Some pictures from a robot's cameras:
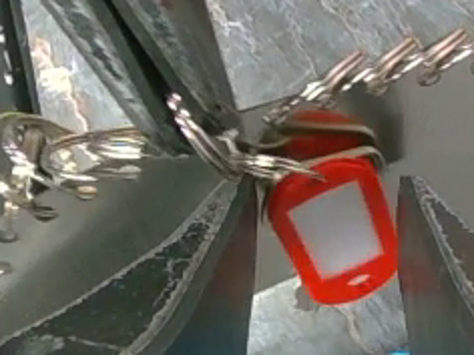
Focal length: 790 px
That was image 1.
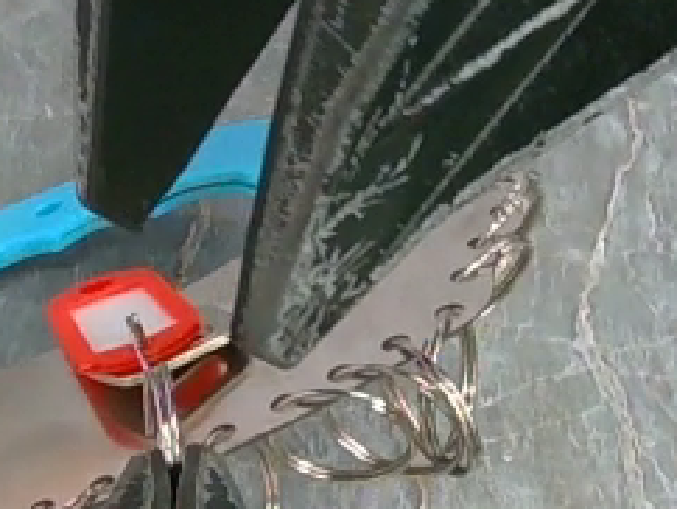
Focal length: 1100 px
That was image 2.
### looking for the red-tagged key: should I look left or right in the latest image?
left

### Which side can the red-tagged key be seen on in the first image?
right

